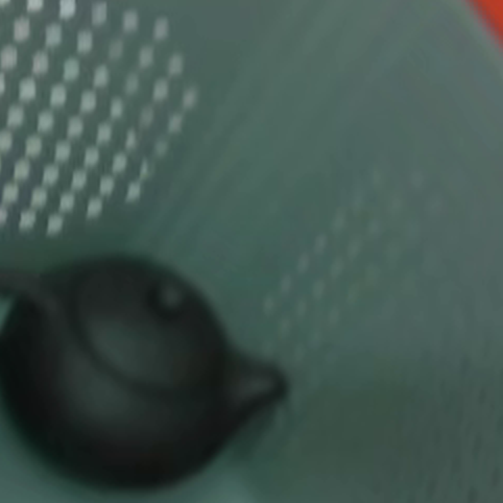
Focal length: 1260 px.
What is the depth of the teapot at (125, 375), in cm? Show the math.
Physical span: about 8.5 cm
Endpoints: (21, 271), (210, 460)
Apparent span = sqrt((210 - 21)^2 + (460 - 271)^2) = 267 px
Distance = focal length * physical span / apparent span = 1260 * 8.5 / 267 = 40.1 cm
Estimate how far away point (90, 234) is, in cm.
43.2
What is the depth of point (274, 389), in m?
0.410
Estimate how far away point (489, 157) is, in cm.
34.1
